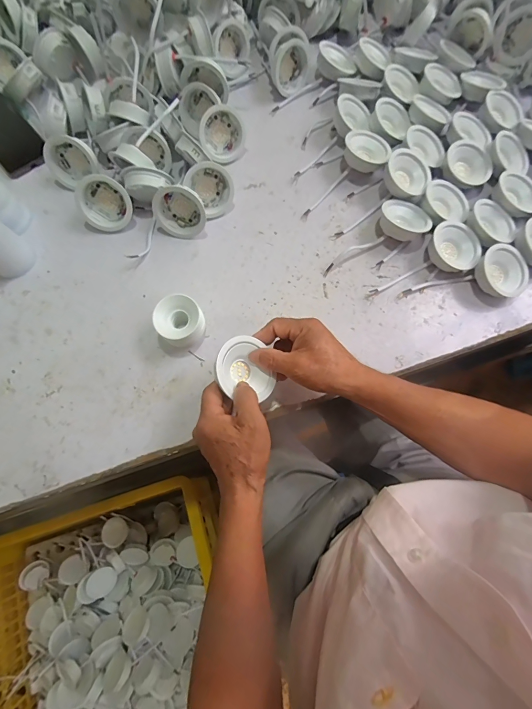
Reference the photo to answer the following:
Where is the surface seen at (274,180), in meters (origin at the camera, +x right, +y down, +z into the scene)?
(0.014, -0.269, 0.528)

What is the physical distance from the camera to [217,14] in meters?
0.550

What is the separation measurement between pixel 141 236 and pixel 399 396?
40.7cm

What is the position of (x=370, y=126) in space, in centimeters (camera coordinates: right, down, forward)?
(16.1, -35.1, 52.7)

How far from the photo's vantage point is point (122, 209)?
48.9 cm

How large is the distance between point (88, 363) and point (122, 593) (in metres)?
0.764

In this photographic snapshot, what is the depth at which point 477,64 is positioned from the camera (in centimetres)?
57.9

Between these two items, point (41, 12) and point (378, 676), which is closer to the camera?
point (378, 676)

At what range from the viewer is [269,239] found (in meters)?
0.496

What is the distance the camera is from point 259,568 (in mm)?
299

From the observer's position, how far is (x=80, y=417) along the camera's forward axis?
1.381 feet

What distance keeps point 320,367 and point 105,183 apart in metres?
0.386

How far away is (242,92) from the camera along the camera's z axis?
1.891 ft

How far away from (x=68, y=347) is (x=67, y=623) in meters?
0.825

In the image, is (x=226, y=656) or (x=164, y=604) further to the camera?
(x=164, y=604)

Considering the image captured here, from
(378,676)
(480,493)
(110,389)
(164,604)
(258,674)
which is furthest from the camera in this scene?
(164,604)

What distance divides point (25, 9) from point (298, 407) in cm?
76.0

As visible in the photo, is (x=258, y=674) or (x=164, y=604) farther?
(x=164, y=604)

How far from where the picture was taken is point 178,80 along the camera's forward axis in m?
0.534

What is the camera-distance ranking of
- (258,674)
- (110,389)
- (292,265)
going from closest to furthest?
(258,674) → (110,389) → (292,265)

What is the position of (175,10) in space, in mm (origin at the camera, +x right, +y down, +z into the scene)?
(-140, -535, 532)

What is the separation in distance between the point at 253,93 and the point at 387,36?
267 millimetres

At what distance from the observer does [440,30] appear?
0.628 m
